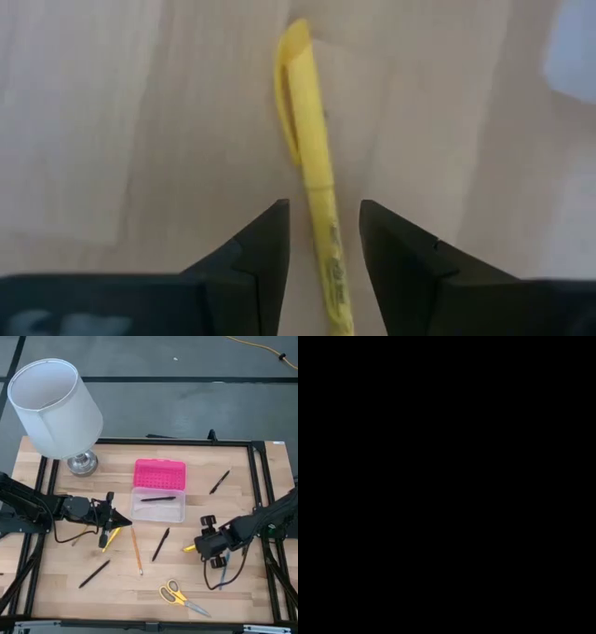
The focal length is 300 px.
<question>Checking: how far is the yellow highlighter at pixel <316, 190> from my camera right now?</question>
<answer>I'd estimate 11.7 cm.</answer>
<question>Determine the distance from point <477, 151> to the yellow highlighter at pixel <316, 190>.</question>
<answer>roughly 7.6 cm</answer>
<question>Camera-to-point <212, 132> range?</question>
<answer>Its depth is about 11.6 cm.</answer>
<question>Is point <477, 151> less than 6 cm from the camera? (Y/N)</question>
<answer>N</answer>
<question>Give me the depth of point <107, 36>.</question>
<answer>Looks like 11.0 cm.</answer>
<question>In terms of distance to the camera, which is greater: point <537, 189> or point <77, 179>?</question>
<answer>Point <537, 189>, by depth.</answer>
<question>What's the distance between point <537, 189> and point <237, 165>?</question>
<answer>Approximately 13.7 cm.</answer>
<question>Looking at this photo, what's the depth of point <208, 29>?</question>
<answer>Close to 11.5 cm.</answer>
